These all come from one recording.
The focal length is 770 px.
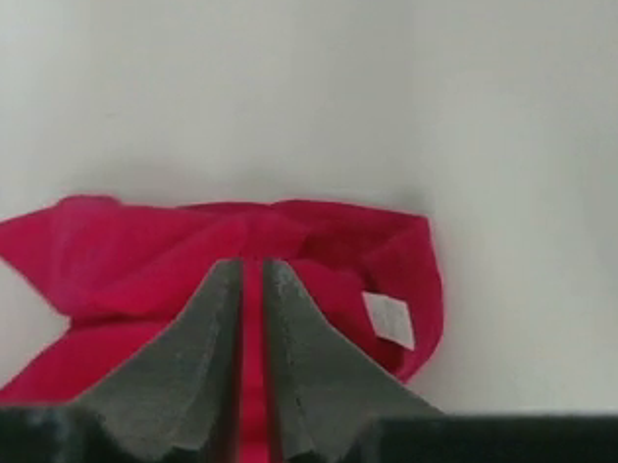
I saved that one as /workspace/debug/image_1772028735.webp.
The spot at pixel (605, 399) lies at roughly 39 cm from the camera.
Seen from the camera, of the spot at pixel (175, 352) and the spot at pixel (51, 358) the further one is the spot at pixel (51, 358).
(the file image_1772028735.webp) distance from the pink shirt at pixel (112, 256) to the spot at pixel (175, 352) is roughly 45 cm
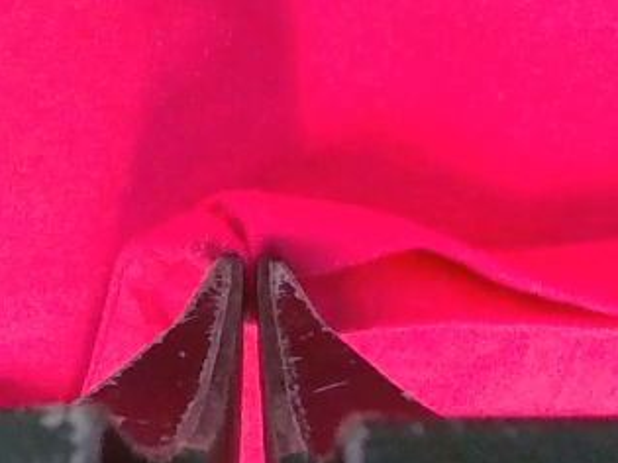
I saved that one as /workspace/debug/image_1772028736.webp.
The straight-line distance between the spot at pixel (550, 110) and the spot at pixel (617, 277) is 4 cm.
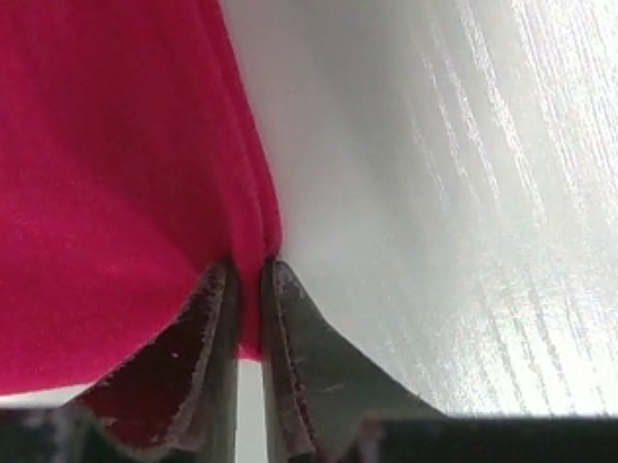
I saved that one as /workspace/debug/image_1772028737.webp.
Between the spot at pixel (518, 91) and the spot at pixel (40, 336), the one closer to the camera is the spot at pixel (518, 91).
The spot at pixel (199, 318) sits 11 cm from the camera.
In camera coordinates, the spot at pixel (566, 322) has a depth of 15 cm.
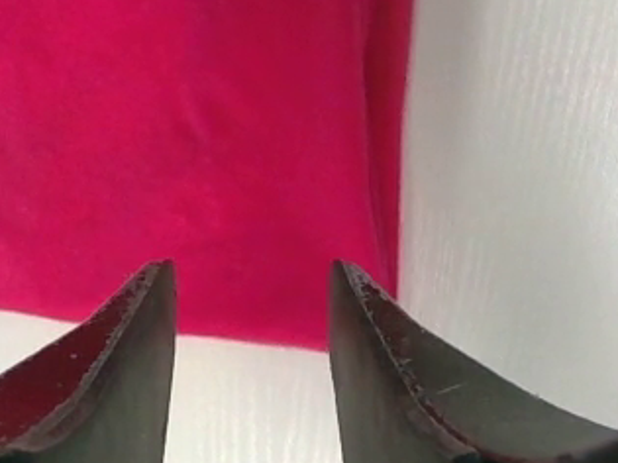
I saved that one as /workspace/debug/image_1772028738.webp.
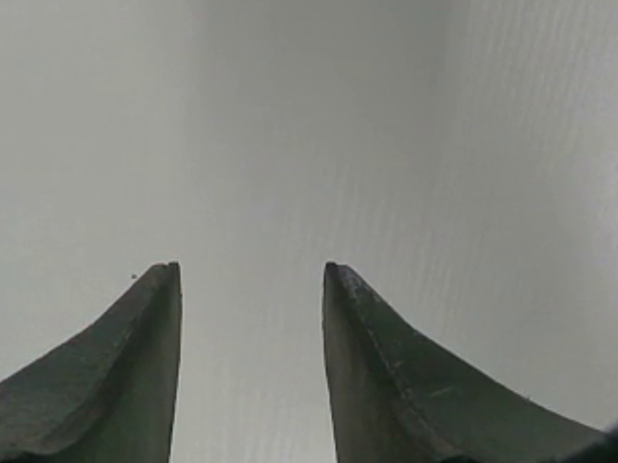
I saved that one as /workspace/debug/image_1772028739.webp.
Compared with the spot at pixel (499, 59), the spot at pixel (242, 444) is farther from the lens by 9 cm.
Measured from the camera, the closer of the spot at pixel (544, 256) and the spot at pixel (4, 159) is the spot at pixel (544, 256).
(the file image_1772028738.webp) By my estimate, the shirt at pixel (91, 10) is 26 cm from the camera.
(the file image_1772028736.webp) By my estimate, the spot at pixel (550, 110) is 16 cm from the camera.
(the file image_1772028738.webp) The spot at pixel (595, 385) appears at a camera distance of 26 cm.
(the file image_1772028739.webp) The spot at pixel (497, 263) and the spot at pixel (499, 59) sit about 7 cm from each other.
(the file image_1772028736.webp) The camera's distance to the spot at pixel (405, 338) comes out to 17 cm.
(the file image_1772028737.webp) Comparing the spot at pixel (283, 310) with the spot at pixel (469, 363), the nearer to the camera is the spot at pixel (283, 310).
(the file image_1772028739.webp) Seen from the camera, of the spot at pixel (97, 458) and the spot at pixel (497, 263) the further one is the spot at pixel (497, 263).
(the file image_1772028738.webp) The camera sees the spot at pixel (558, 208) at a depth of 24 cm.
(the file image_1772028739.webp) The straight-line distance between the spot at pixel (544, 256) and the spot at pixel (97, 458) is 22 cm.
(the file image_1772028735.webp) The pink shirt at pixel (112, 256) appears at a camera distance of 53 cm.
